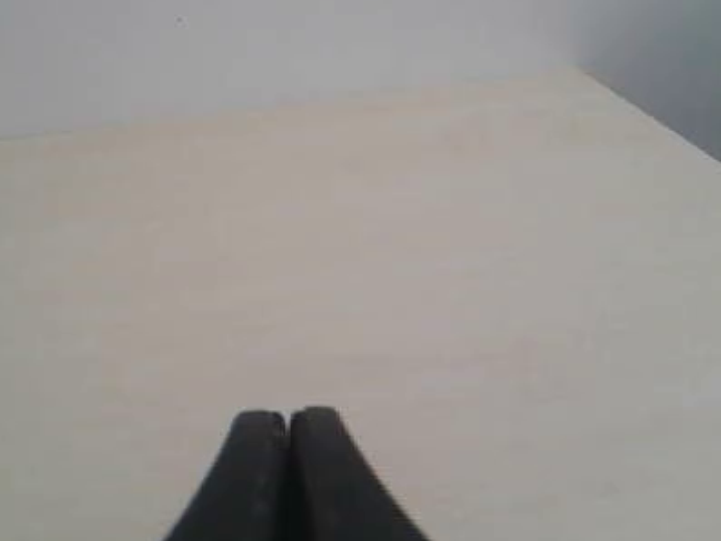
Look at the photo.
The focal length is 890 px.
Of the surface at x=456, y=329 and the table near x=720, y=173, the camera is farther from the table near x=720, y=173.
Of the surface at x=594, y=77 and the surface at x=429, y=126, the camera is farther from the surface at x=594, y=77.
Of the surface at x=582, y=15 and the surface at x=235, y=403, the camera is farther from the surface at x=582, y=15.
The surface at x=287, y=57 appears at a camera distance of 69.8 cm.
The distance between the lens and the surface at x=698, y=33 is 79.4 cm.
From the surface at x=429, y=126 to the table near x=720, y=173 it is 19.9 cm.
